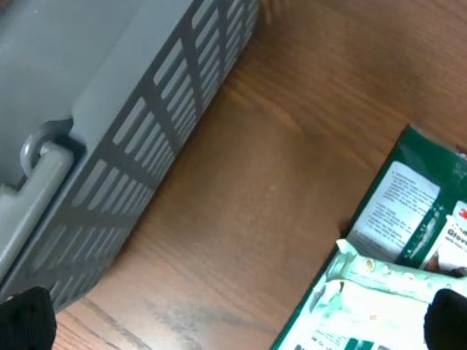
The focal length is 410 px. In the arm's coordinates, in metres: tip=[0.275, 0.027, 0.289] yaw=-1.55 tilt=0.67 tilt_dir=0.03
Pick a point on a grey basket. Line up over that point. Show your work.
Grey basket: at (21, 101)
Going straight down, the gripper lands at: (234, 271)
Gap right in the picture ~ -0.216 m
Gap up in the picture ~ 0.163 m
Picture right, in the arm's axes = (cos(yaw), sin(yaw)) = (cos(-1.55), sin(-1.55)) = (0.021, -1.000)
Picture up, in the arm's axes = (-sin(yaw), cos(yaw)) = (1.000, 0.021)
Move = gap right * picture right + gap up * picture up = -0.216 * (0.021, -1.000) + 0.163 * (1.000, 0.021) = (0.158, 0.219) m
New position = tip + move = (0.275, 0.027) + (0.158, 0.219) = (0.433, 0.246) m
Length of the move = sqrt(0.158**2 + 0.219**2) = 0.270 m
Already lined up (within 0.02 m)? 0.270 >= 0.02, so no
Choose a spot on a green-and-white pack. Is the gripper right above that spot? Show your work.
Green-and-white pack: at (445, 212)
Going straight down, the gripper lands at: (234, 271)
Gap right in the picture ~ 0.198 m
Gap up in the picture ~ 0.057 m
Picture right, in the arm's axes = (cos(yaw), sin(yaw)) = (cos(-1.55), sin(-1.55)) = (0.021, -1.000)
Picture up, in the arm's axes = (-sin(yaw), cos(yaw)) = (1.000, 0.021)
Move = gap right * picture right + gap up * picture up = 0.198 * (0.021, -1.000) + 0.057 * (1.000, 0.021) = (0.061, -0.197) m
New position = tip + move = (0.275, 0.027) + (0.061, -0.197) = (0.336, -0.170) m
Length of the move = sqrt(0.061**2 + (-0.197)**2) = 0.206 m
Lined up (within 0.02 m)? 0.206 >= 0.02, so no
